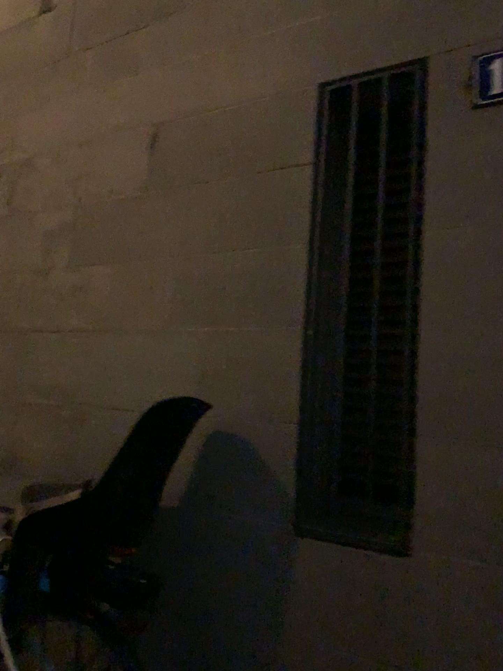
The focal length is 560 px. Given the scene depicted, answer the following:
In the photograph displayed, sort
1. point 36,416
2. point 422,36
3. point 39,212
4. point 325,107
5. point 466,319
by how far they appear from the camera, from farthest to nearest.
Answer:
point 39,212, point 36,416, point 325,107, point 422,36, point 466,319

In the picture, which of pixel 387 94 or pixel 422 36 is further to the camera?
pixel 387 94

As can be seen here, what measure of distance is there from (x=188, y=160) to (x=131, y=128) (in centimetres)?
37

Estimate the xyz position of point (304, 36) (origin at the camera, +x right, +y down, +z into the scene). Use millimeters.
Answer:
(180, -982, 1888)

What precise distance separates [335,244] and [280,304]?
0.33m

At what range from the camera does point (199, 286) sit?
197 centimetres

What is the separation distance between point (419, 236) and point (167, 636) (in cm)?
147

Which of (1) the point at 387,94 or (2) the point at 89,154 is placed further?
(2) the point at 89,154

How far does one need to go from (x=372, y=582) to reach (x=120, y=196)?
65.0 inches

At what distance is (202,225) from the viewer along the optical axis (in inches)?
79.0

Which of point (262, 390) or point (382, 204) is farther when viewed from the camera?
point (382, 204)

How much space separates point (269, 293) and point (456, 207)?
24.2 inches

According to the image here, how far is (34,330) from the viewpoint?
2.39 meters

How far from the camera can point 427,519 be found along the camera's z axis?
57.6 inches

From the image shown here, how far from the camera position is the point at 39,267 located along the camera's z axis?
8.01ft

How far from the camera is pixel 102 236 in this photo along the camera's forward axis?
2.26m

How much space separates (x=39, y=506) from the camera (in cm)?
180

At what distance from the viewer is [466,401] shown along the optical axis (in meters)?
1.45

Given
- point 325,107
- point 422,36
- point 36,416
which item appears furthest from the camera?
point 36,416

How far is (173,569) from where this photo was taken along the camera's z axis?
184 cm

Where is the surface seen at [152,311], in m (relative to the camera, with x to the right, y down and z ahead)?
(-0.36, -0.06, 2.06)

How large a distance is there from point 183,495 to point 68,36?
6.93 feet

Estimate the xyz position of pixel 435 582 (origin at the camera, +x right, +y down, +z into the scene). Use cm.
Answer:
(47, 65, 143)
